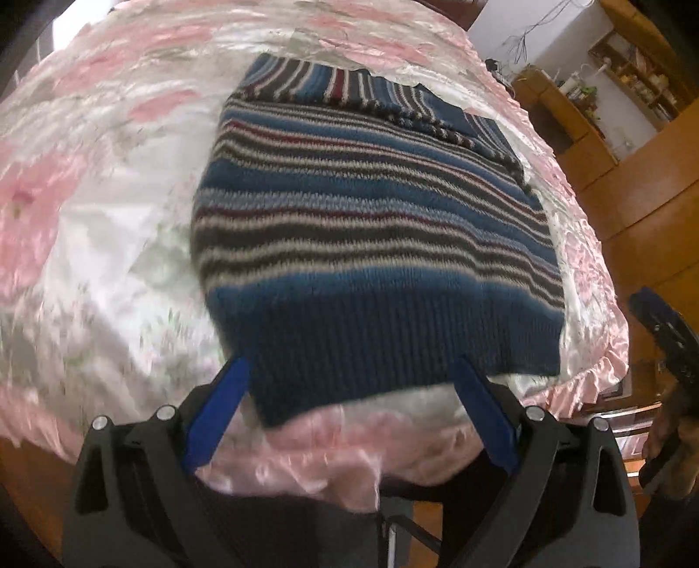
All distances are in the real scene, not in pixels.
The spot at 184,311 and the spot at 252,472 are 5.2 in apart.
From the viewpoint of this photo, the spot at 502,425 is 2.7 in away.
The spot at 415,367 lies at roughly 8.5 in from the camera.
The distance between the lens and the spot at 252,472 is 6.3 in.
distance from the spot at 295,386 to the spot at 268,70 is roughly 17.5 in
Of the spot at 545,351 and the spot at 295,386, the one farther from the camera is the spot at 545,351.
